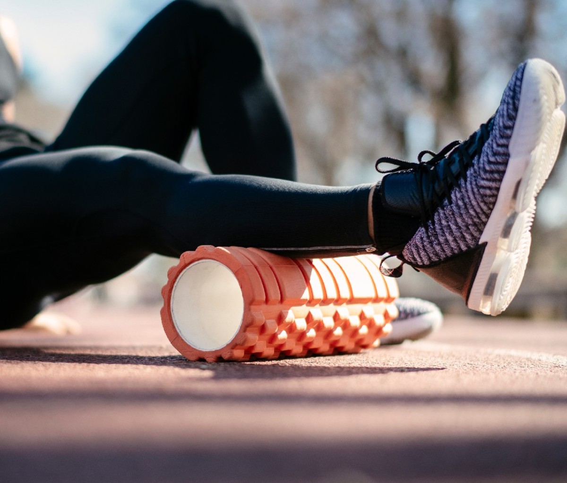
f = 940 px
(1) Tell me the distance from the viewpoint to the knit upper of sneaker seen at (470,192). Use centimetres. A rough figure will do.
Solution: From the lens, the knit upper of sneaker seen at (470,192) is about 106 cm away.
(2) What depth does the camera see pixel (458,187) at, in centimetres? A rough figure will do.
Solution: The distance from the camera to pixel (458,187) comes out to 107 cm.
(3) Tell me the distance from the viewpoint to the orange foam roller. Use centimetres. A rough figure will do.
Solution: The depth of the orange foam roller is 115 cm.
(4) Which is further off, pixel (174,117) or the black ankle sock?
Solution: Of pixel (174,117) and the black ankle sock, the one farther from the camera is pixel (174,117).
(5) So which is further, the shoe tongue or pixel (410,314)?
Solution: Comparing the shoe tongue with pixel (410,314), the object at greater depth is pixel (410,314).
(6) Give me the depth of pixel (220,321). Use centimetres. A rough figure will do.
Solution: The distance between the lens and pixel (220,321) is 126 cm.
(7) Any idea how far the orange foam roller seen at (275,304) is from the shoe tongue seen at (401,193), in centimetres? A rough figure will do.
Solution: The orange foam roller seen at (275,304) and the shoe tongue seen at (401,193) sit about 21 cm from each other.
